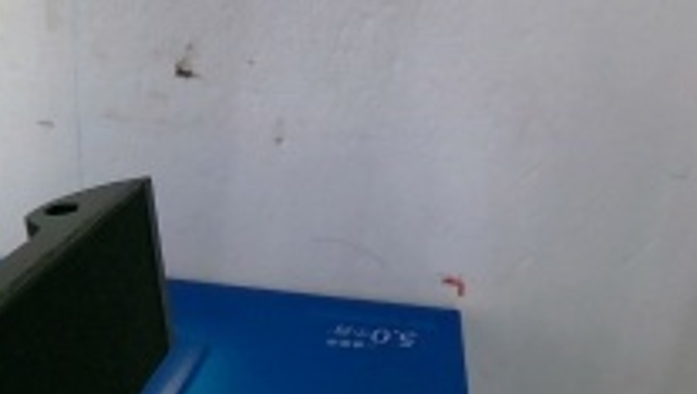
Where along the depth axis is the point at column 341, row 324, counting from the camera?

around 28.5 cm

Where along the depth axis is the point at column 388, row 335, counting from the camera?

around 28.1 cm

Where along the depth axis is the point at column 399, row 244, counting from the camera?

around 29.9 cm

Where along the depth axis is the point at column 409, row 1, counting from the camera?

around 26.7 cm

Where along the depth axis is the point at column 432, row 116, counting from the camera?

around 28.0 cm

